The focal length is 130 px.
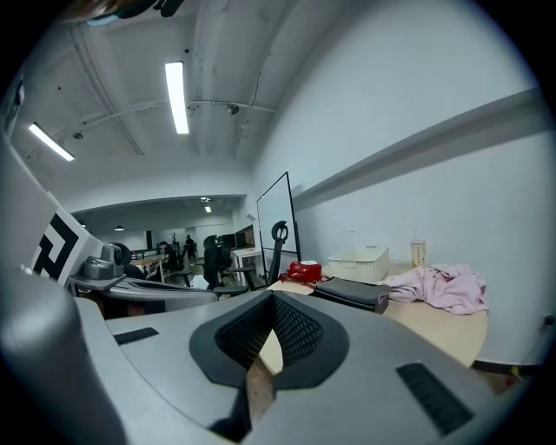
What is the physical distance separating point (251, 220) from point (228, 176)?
121.2cm

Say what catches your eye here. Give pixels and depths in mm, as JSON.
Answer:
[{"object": "box", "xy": [352, 292], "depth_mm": 370}]

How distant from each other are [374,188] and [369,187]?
46mm

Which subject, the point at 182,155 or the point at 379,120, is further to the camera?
the point at 182,155

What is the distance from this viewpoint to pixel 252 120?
1.975 meters

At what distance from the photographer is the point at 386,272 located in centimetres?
58.1

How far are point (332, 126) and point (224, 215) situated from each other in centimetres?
461.7

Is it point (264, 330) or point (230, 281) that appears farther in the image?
point (230, 281)

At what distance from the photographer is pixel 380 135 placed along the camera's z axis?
0.621 m

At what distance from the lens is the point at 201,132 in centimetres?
201.9

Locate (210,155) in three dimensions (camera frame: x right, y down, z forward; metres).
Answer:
(-1.607, -1.684, 2.767)

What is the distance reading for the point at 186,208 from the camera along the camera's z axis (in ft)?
13.969

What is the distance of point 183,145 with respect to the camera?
7.782ft

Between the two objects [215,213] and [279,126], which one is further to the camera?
[215,213]

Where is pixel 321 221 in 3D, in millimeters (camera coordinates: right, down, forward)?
(510, -38, 1443)

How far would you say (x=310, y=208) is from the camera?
1595 millimetres

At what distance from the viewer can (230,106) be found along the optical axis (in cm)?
144.7

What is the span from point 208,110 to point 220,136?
0.707 metres
